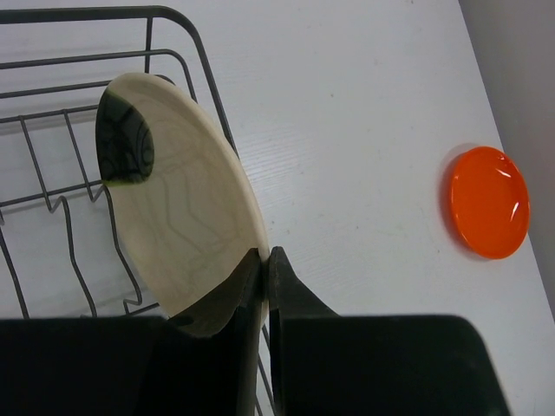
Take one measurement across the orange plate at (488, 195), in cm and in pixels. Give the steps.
True size ≈ 15.1 cm
Edge pixels: (485, 146), (493, 258)
Size in the image = √((493 - 485)² + (258 - 146)²) = 112 px
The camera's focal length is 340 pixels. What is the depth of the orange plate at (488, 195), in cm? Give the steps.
Depth = focal length × true size / size in the image = 340 × 15.1 / 112 = 45.8 cm
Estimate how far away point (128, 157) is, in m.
0.196
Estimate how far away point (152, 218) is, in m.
0.206
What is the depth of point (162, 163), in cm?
18.4
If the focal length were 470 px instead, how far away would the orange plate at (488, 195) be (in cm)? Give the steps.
Depth = focal length × true size / size in the image = 470 × 15.1 / 112 = 63.4 cm
